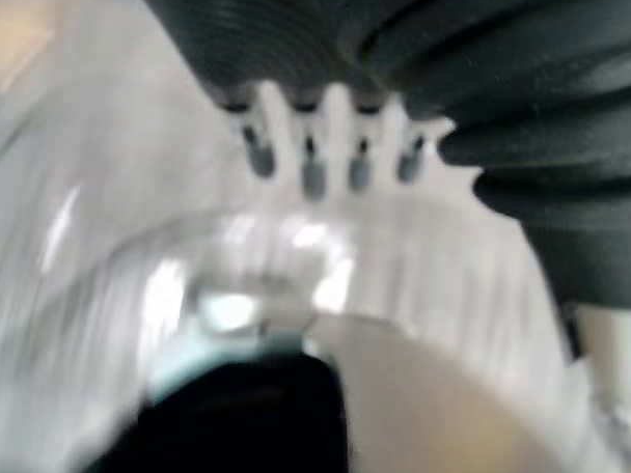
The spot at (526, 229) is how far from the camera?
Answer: Roughly 7.4 cm from the viewpoint.
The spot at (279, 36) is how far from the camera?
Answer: Roughly 7.7 cm from the viewpoint.
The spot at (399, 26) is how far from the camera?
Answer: Roughly 6.1 cm from the viewpoint.
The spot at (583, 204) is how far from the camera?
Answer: Roughly 6.1 cm from the viewpoint.
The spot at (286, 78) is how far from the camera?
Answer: Roughly 9.1 cm from the viewpoint.
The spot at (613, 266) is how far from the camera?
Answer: Roughly 6.6 cm from the viewpoint.
